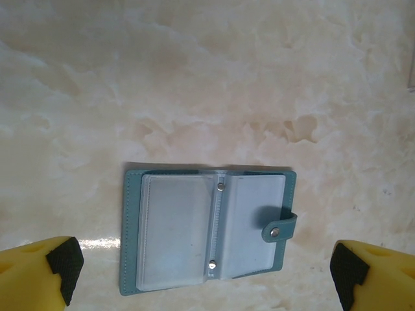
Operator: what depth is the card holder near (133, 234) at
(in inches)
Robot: ~7.7 inches
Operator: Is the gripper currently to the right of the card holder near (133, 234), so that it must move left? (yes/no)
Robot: yes
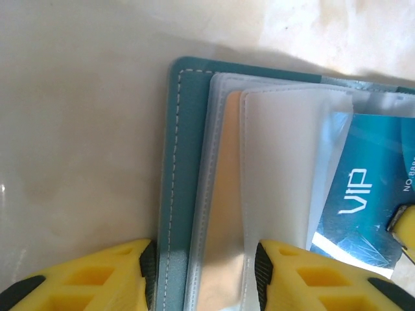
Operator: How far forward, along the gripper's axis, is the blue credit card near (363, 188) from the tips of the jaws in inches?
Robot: ~0.8 inches
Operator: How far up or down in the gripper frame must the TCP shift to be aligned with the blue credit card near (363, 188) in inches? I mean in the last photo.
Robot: up 0.6 inches
